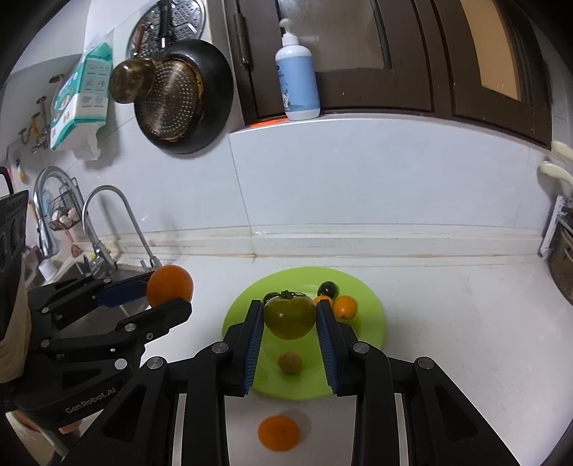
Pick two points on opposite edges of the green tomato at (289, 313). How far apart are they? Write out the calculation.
Actual size ≈ 2.7 cm
Endpoints: (289, 291), (289, 340)
Apparent size = 340 - 291 = 49 px
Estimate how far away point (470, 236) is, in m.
0.32
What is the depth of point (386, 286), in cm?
32.6
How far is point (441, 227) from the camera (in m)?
0.34
